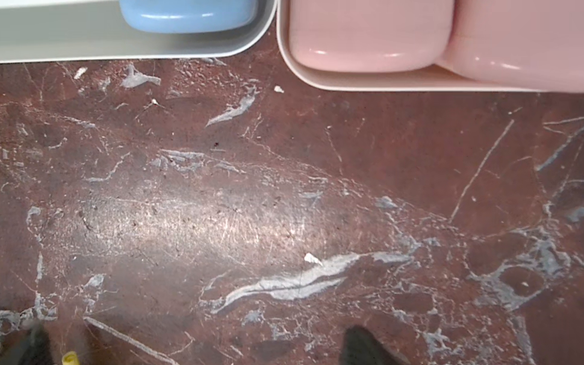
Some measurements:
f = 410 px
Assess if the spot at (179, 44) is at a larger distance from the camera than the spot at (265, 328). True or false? False
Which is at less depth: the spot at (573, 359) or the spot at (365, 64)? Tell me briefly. The spot at (365, 64).
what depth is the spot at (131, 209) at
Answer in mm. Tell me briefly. I'd estimate 258 mm.
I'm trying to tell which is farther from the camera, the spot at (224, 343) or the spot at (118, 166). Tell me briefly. The spot at (224, 343) is deeper.
